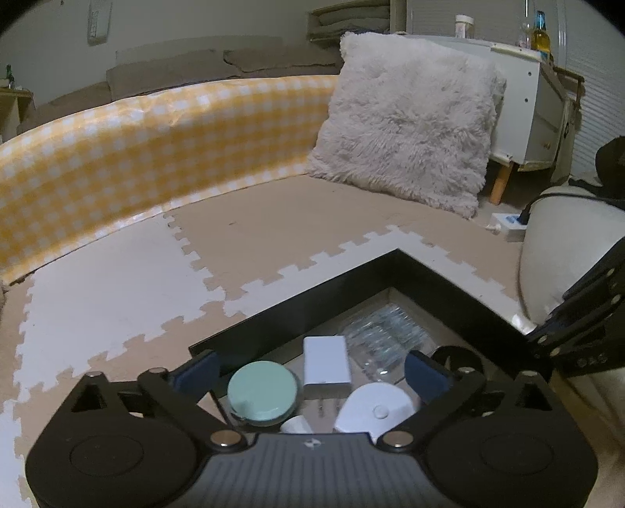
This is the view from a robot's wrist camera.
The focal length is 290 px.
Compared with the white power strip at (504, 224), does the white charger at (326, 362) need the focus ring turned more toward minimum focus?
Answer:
Yes
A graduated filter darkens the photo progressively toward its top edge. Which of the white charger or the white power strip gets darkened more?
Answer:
The white power strip
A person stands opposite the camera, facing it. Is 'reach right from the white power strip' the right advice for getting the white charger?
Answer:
Yes
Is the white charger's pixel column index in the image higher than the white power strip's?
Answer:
No
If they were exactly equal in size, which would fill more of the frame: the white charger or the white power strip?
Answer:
The white charger
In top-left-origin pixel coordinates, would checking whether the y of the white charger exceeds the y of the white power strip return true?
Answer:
Yes
